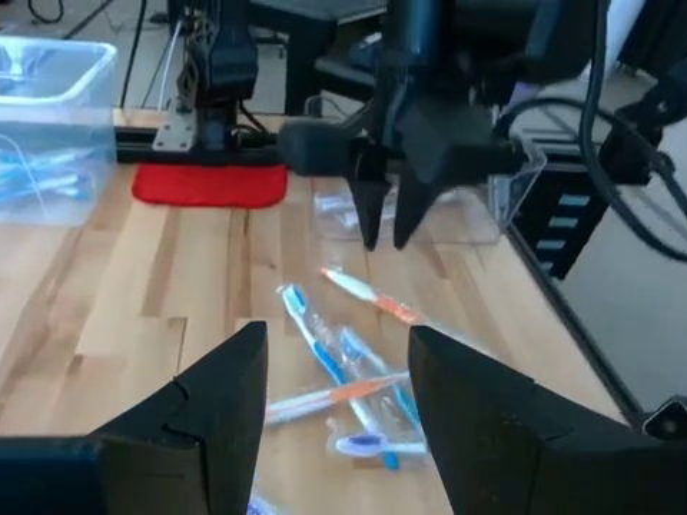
1. How far is the toothbrush at (291, 293) from where the picture was taken?
Roughly 0.434 m.
2. How far do the fingertips need to slide left or right to match up with the toothbrush at (291, 293)?
Left by 0.017 m.
